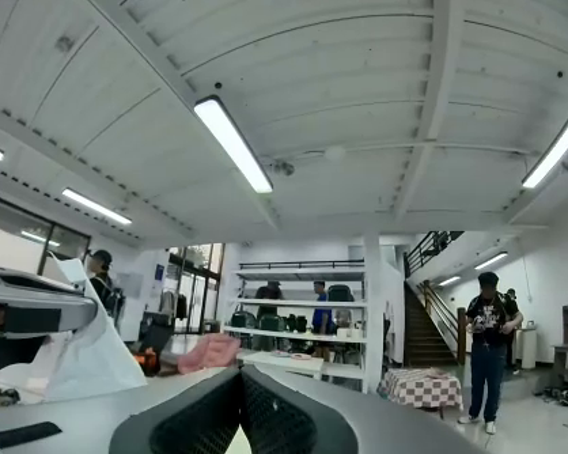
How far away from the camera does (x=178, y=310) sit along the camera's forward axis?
524.2 centimetres

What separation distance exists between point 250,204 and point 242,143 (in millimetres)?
1597

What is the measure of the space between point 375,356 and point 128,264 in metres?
5.531

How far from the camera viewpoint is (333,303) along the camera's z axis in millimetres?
2350

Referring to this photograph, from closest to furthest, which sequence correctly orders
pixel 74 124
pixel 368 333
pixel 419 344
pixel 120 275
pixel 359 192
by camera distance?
pixel 74 124
pixel 368 333
pixel 359 192
pixel 120 275
pixel 419 344

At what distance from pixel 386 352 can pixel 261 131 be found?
5.077 meters

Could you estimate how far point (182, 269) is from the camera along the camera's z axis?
5710 millimetres

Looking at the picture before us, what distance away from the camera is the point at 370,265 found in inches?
113.18

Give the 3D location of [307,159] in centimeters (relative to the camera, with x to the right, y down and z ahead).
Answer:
(27.3, -75.1, 234.2)

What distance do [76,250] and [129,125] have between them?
3.633 metres

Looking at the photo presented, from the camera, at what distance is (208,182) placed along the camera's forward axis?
2.667 metres

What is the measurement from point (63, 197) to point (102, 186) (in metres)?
1.584

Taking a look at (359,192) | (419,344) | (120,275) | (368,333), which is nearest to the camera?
(368,333)

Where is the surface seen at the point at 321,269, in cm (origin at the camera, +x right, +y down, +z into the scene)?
(48.4, 53.3, 259.9)

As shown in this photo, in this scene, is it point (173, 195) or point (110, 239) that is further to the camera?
point (110, 239)

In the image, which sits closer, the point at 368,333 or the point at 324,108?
the point at 324,108

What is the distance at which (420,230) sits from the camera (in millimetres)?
2998

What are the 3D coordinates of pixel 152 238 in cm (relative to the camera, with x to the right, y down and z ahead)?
(-317.0, 18.2, 436.4)

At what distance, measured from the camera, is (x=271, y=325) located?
2532 millimetres

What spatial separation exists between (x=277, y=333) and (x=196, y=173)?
7.527 ft

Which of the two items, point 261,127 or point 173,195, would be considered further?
point 173,195

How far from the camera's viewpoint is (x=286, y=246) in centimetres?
786.6

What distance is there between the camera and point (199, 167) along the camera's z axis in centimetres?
238.3
